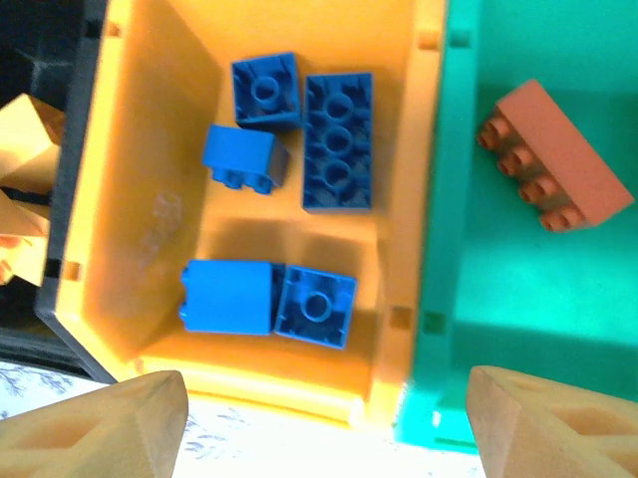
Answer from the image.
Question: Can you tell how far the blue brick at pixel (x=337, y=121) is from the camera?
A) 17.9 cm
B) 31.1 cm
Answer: A

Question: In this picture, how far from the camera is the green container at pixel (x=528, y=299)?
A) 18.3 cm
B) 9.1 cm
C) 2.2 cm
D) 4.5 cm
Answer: A

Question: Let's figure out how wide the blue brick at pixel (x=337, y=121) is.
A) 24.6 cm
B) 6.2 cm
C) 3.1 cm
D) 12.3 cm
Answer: C

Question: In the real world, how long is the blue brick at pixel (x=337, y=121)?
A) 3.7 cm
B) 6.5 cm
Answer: B

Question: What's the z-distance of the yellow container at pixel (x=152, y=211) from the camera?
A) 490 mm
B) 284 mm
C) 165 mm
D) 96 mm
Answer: C

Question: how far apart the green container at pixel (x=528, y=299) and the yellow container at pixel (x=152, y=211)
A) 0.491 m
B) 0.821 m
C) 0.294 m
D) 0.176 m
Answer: D

